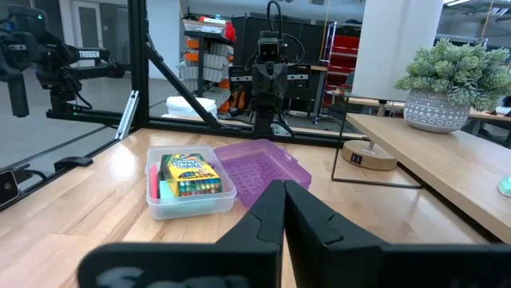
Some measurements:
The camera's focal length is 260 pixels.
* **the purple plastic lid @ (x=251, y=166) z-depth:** 566 millimeters
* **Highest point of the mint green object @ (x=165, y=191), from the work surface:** 28 millimeters
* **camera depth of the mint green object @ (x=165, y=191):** 390 millimeters
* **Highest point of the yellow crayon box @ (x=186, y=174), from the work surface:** 48 millimeters
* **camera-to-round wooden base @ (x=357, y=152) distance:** 639 millimeters
